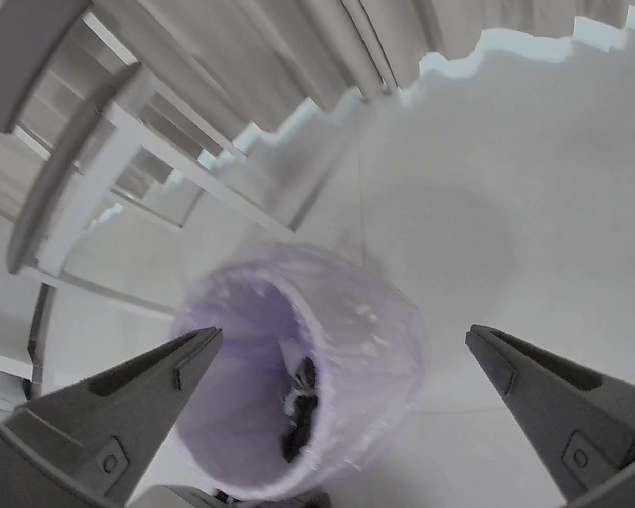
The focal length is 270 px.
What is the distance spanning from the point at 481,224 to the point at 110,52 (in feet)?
3.109

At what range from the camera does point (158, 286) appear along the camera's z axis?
2.695 ft

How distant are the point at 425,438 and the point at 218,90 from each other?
956 millimetres

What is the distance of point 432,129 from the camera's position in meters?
0.479

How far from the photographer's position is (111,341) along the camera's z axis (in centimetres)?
90.6

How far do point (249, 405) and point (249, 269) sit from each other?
20.0 cm

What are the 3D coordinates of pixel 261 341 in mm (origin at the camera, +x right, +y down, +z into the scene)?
(-81, 128, 385)

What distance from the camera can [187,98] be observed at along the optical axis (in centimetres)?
66.5

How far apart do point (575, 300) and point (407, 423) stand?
296 mm

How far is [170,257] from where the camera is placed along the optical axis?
2.733ft

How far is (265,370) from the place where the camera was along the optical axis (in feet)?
1.272

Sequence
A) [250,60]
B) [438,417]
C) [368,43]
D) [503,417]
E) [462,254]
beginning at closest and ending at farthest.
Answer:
[503,417] < [438,417] < [462,254] < [368,43] < [250,60]

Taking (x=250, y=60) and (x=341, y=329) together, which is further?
(x=250, y=60)

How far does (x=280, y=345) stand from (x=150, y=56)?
0.779 metres

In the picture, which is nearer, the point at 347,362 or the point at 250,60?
the point at 347,362

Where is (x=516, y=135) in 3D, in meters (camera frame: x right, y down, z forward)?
(0.368, -0.203, 0.375)

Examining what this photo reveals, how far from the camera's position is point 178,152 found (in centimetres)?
34.8

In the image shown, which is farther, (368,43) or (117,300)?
(117,300)

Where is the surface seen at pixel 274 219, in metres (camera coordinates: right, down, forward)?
(-0.089, -0.070, 0.544)

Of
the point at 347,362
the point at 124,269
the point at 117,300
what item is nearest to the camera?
the point at 347,362

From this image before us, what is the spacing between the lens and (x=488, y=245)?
0.366 metres

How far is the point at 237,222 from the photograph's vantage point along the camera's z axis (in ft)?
2.308

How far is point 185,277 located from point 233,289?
0.547 m
